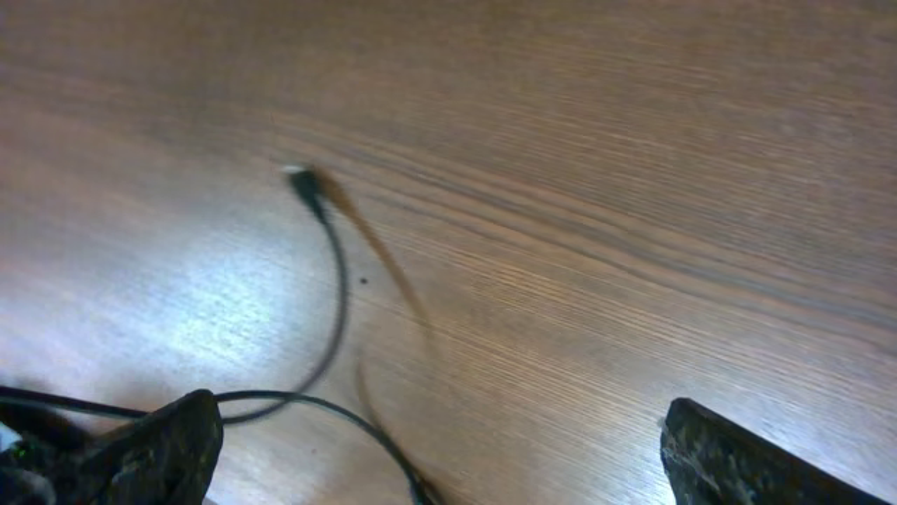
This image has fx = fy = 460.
How big is the sideways gap from the hand to the black plug seen at 303,177, and which way? Report lengths in inches.
left: 3.9 inches
What's the depth to the black plug seen at 303,177? Report lengths in inches.
12.4 inches
